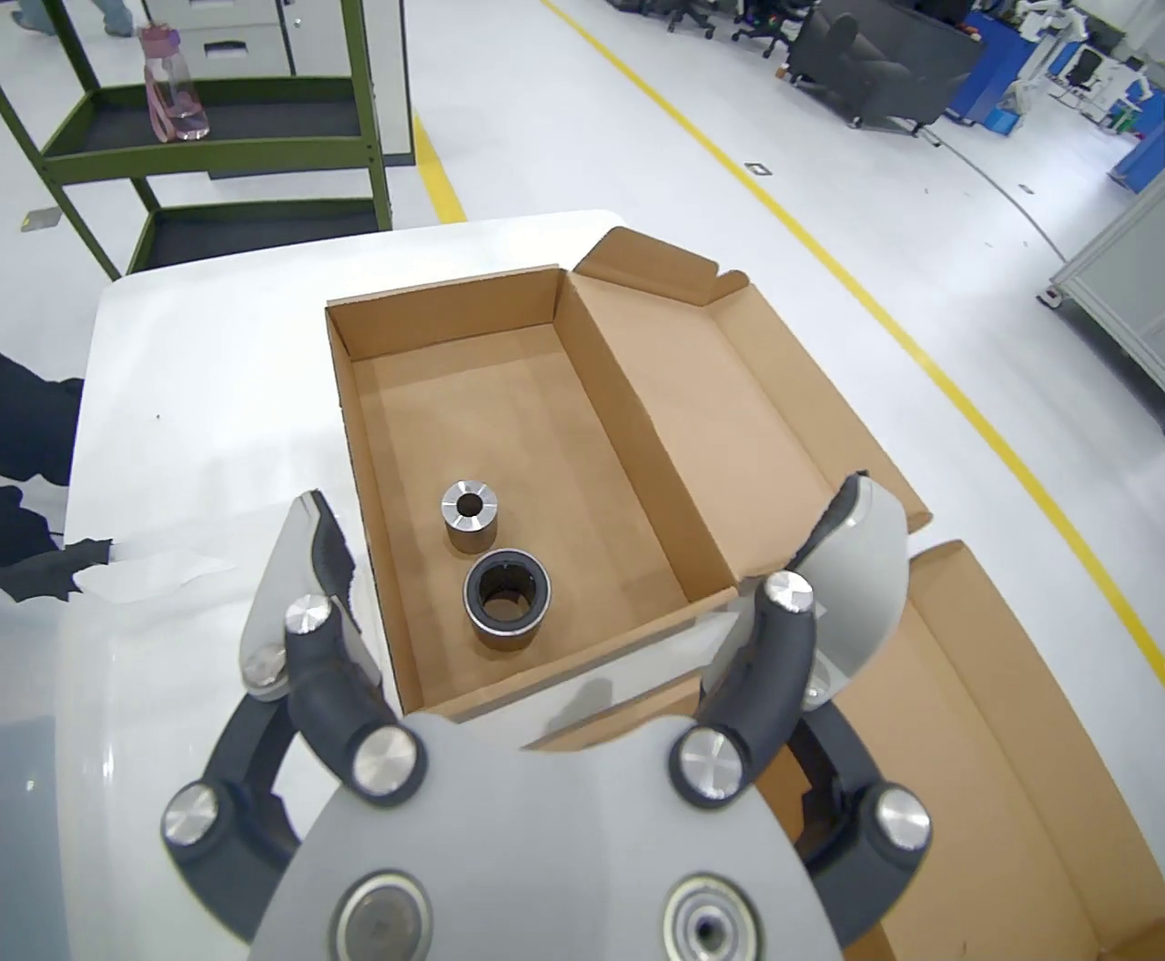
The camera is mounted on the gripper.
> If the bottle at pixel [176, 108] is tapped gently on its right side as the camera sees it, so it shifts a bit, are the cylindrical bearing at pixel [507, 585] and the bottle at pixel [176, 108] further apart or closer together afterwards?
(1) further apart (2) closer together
1
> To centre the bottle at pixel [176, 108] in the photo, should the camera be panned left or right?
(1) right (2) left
2
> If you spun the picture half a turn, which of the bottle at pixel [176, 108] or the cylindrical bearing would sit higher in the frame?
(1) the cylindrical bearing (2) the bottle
1
